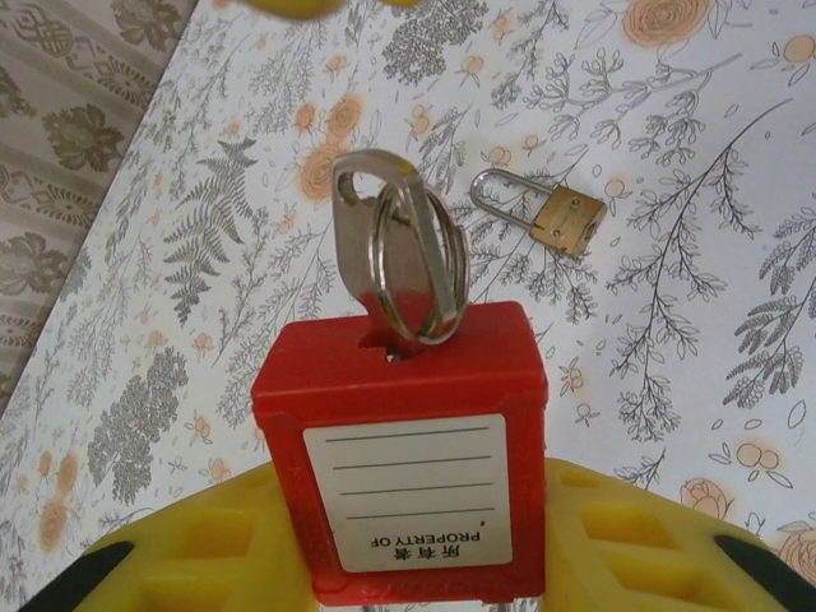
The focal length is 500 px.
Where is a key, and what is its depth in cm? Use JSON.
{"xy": [395, 255], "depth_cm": 7.0}
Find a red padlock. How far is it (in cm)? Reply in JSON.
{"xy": [402, 383], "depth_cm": 6.2}
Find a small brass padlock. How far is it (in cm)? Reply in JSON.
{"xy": [561, 214], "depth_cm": 24.0}
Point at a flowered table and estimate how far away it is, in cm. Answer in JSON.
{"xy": [714, 153], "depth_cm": 22.4}
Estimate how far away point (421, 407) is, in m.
0.06
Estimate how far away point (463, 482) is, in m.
0.07
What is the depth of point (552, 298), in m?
0.24
